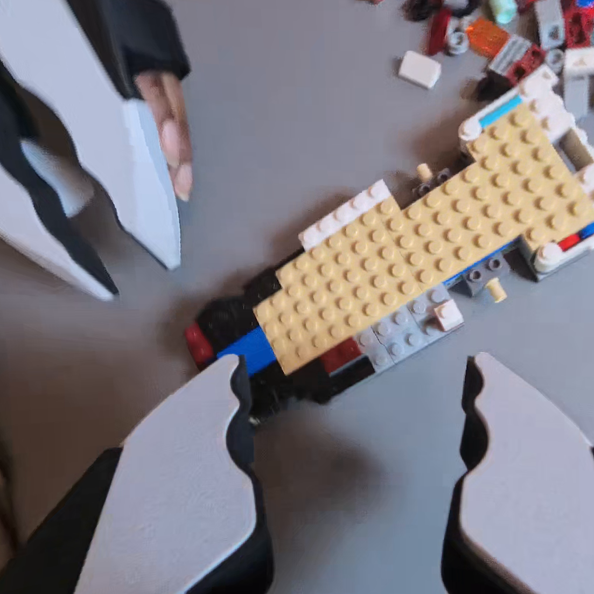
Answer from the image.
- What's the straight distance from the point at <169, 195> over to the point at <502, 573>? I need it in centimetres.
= 16.5
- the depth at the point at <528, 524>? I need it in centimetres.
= 6.2
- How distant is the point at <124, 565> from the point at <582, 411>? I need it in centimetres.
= 15.8
